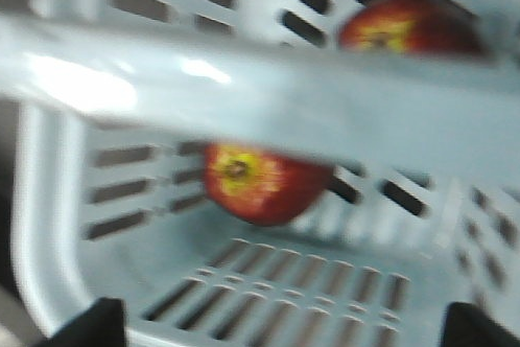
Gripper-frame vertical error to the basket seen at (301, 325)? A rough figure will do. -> It's 0.07 m down in the gripper's frame.
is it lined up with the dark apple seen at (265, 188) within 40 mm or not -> yes
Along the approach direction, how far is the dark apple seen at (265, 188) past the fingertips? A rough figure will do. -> That'd be 0.14 m.
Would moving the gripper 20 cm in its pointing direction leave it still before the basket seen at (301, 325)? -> no
